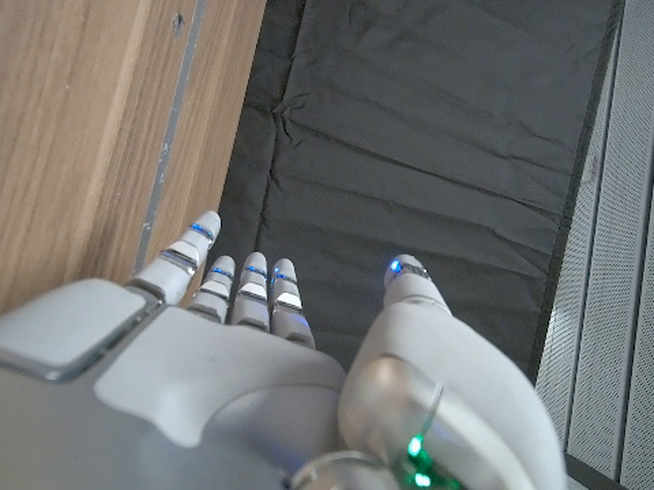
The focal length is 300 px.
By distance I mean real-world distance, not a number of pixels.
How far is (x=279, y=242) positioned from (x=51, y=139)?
0.499 metres

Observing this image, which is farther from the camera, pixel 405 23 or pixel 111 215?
pixel 405 23

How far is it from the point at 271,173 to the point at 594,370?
61.08 inches

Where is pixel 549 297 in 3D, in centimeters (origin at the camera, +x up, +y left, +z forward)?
(-12.7, -57.2, 81.6)

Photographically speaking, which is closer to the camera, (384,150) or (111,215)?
(111,215)

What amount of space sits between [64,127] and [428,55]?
788 millimetres

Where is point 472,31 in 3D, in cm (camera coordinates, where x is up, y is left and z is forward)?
(47.4, -34.6, 76.3)

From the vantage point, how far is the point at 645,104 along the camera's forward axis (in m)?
1.343

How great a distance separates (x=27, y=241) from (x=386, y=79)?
2.381 ft

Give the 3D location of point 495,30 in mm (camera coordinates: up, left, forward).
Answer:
(483, -407, 776)

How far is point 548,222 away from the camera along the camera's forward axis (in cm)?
80.9

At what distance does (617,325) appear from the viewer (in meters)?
1.283

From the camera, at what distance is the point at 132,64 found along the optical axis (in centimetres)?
17.9

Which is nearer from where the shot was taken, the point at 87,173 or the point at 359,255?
the point at 87,173

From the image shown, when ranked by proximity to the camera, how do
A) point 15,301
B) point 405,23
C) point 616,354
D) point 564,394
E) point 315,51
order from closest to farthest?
1. point 15,301
2. point 315,51
3. point 405,23
4. point 616,354
5. point 564,394

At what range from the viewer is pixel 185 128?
0.930 ft

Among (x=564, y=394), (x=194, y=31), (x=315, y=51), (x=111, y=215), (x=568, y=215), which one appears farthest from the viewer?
(x=564, y=394)

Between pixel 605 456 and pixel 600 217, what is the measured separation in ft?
2.983

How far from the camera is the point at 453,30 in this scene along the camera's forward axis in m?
0.752

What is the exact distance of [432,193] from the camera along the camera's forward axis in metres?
0.732

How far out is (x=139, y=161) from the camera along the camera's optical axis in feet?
0.686

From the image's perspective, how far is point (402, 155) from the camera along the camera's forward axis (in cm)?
71.3

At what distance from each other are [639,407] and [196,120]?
5.502 ft
